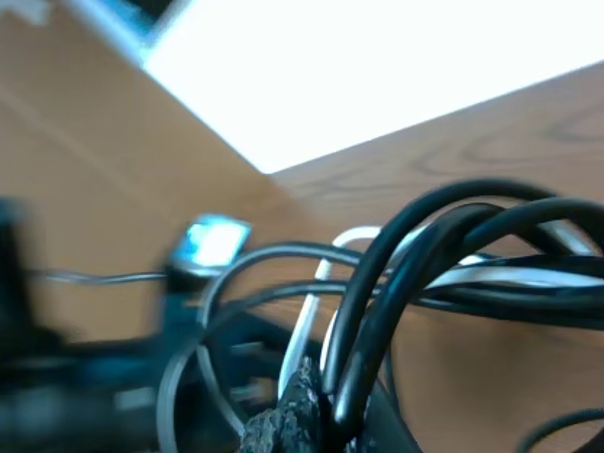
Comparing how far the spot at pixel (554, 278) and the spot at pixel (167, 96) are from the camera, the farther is the spot at pixel (167, 96).
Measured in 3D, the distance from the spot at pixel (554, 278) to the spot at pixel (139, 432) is 17.7 centimeters.
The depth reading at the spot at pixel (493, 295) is 11.4 centimeters.
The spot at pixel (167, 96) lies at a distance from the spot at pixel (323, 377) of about 99.1 centimeters.
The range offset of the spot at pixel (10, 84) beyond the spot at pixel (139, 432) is 63.4 centimeters.
